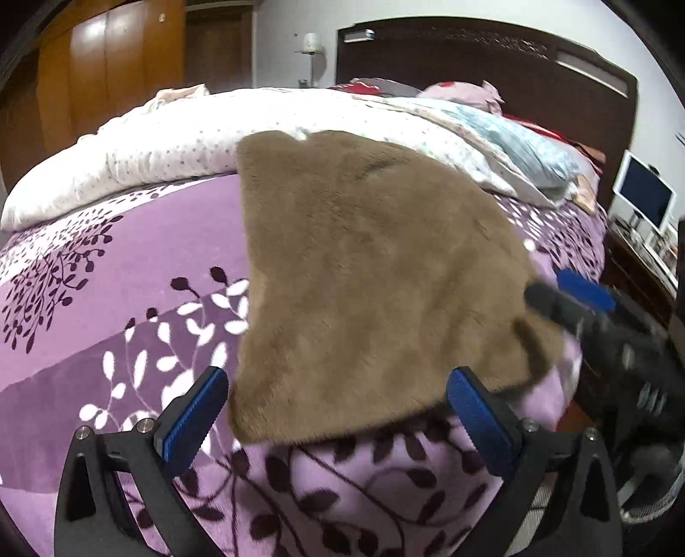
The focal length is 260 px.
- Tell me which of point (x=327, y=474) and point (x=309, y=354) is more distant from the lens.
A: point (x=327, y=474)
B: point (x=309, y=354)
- A
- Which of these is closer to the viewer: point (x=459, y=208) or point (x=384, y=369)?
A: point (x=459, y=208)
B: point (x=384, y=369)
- B
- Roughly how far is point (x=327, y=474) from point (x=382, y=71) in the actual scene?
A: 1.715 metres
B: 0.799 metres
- A
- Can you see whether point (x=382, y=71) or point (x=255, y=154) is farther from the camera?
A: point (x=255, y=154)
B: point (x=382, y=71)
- B
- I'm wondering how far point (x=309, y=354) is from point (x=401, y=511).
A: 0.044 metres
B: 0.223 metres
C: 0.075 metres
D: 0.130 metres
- D
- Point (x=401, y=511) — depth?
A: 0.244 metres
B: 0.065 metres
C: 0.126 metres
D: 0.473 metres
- C
